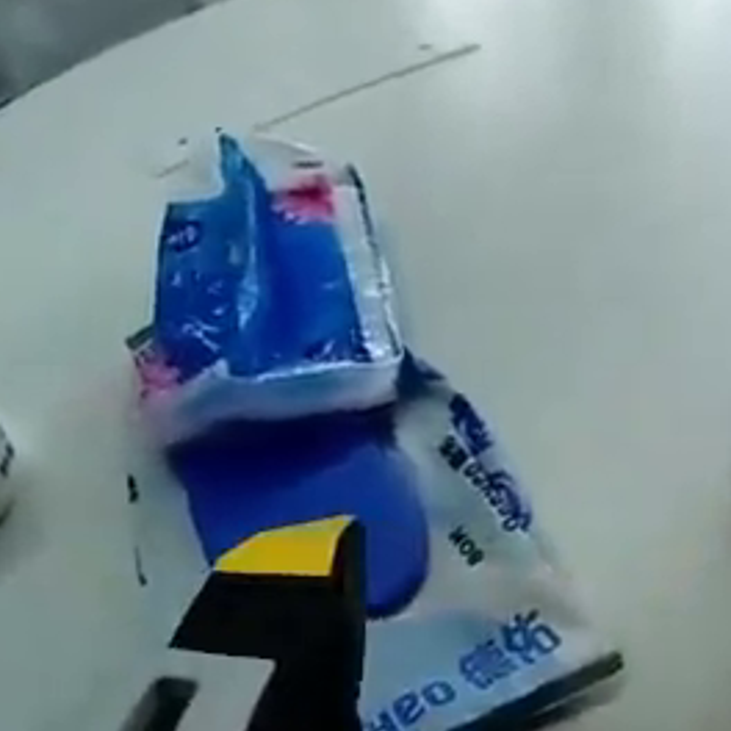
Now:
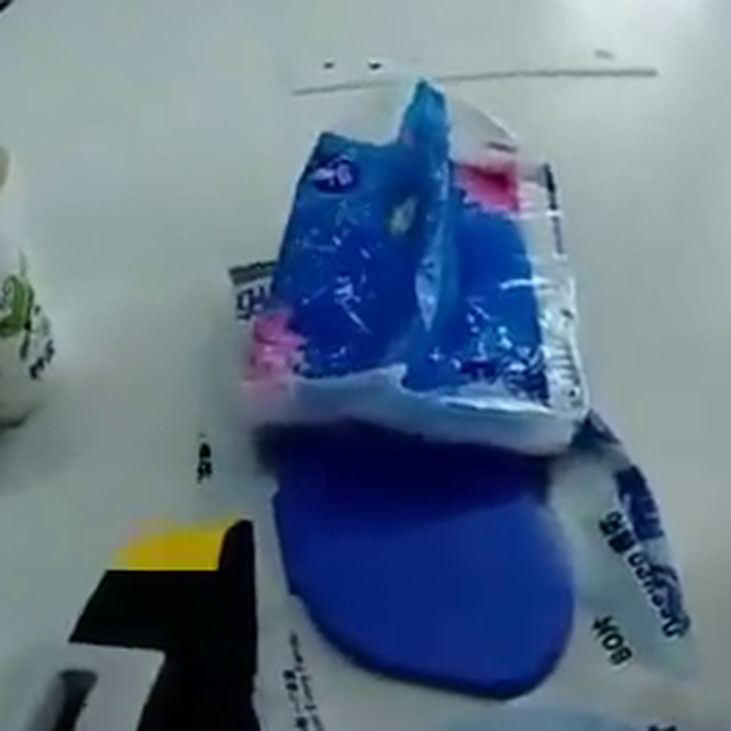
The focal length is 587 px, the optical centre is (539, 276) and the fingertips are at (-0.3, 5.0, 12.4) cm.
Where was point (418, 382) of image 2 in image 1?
[248, 370]
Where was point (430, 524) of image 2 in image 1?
[301, 485]
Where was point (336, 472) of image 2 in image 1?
[225, 467]
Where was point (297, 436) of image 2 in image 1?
[191, 448]
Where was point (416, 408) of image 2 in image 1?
[258, 393]
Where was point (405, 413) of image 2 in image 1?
[254, 401]
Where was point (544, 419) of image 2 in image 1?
[367, 373]
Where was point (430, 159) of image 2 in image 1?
[242, 197]
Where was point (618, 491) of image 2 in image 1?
[453, 419]
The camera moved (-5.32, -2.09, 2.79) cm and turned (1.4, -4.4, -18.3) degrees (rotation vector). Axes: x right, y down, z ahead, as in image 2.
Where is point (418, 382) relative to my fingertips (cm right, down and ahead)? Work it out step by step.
Same point in image 1: (248, 370)
Lens distortion: too large to triangulate
Depth ≈ 14.5 cm
Right of the camera = (x - centre x) × depth / focal length = (418 - 539) × 14.5 / 587 = -3.0 cm
Down from the camera = (y - centre y) × depth / focal length = (382 - 276) × 14.5 / 587 = 2.6 cm
From the fingertips = (right, down, depth) - fingertips = (-3.0, 2.6, 14.5) - (-0.3, 5.0, 12.4) = (-2.7, -2.4, 2.1) cm
Between the fingers? no
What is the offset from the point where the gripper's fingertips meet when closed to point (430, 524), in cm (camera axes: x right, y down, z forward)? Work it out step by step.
Same point in image 1: (301, 485)
Lens distortion: too large to triangulate
Depth ≈ 14.8 cm
Right of the camera ≈ -3.0 cm
Down from the camera ≈ 6.8 cm
From the fingertips = (right, down, depth) - fingertips = (-3.0, 6.8, 14.8) - (-0.3, 5.0, 12.4) = (-2.7, 1.8, 2.4) cm
Between the fingers? no
